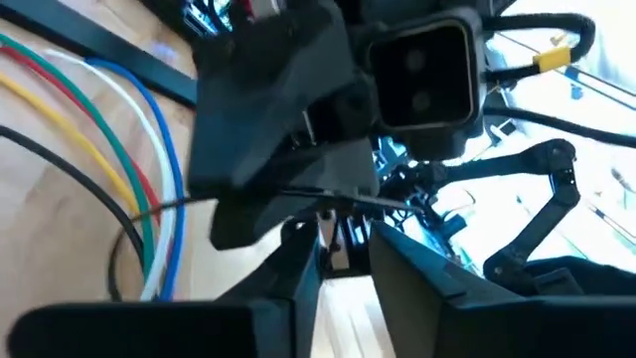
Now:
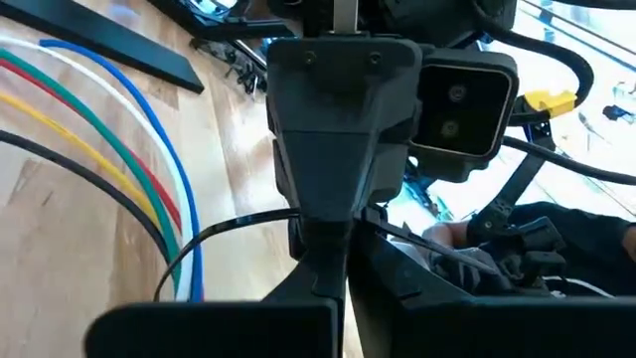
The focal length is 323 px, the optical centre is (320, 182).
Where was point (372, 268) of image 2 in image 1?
on the gripper
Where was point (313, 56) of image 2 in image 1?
moved
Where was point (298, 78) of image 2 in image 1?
moved
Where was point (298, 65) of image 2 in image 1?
moved
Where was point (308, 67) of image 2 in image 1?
moved
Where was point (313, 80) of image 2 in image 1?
moved
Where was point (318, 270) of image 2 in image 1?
on the gripper
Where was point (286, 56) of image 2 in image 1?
moved
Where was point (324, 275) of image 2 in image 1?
on the gripper
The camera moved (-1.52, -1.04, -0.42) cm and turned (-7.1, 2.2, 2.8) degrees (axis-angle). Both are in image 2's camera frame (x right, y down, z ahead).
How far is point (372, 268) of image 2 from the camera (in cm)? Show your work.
In image 1: it moves with the camera, so can't triangulate
Depth ≈ 7.3 cm
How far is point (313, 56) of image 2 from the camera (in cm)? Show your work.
In image 1: it moved, so can't triangulate
Depth ≈ 12.3 cm
